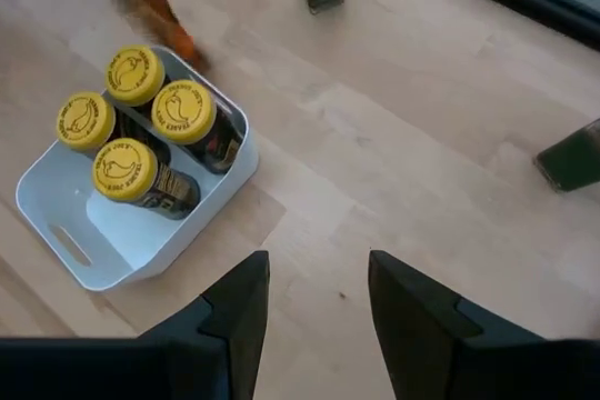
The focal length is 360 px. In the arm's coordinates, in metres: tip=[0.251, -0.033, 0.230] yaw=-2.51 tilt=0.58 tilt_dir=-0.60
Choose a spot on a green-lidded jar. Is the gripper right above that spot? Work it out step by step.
Green-lidded jar: pixel (595, 156)
Where the gripper would land: (350, 268)
Offset right in the picture ~ 0.182 m
Offset up in the picture ~ 0.083 m
Picture right, in the arm's axes = (cos(yaw), sin(yaw)) = (cos(-2.51), sin(-2.51)) = (-0.807, -0.590)
Picture up, in the arm's axes = (-sin(yaw), cos(yaw)) = (0.590, -0.807)
Move = offset right * picture right + offset up * picture up = 0.182 * (-0.807, -0.590) + 0.083 * (0.590, -0.807) = (-0.098, -0.174) m
New position = tip + move = (0.251, -0.033) + (-0.098, -0.174) = (0.153, -0.207) m
Length of the move = sqrt((-0.098)**2 + (-0.174)**2) = 0.200 m
Lined up (within 0.02 m)? 0.200 >= 0.02, so no
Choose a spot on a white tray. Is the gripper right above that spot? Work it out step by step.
White tray: pixel (130, 242)
Where the gripper would land: (350, 268)
Offset right in the picture ~ -0.226 m
Offset up in the picture ~ 0.025 m
Picture right, in the arm's axes = (cos(yaw), sin(yaw)) = (cos(-2.51), sin(-2.51)) = (-0.807, -0.590)
Picture up, in the arm's axes = (-sin(yaw), cos(yaw)) = (0.590, -0.807)
Move = offset right * picture right + offset up * picture up = -0.226 * (-0.807, -0.590) + 0.025 * (0.590, -0.807) = (0.197, 0.113) m
New position = tip + move = (0.251, -0.033) + (0.197, 0.113) = (0.448, 0.080) m
Length of the move = sqrt(0.197**2 + 0.113**2) = 0.227 m
Lined up (within 0.02 m)? 0.227 >= 0.02, so no
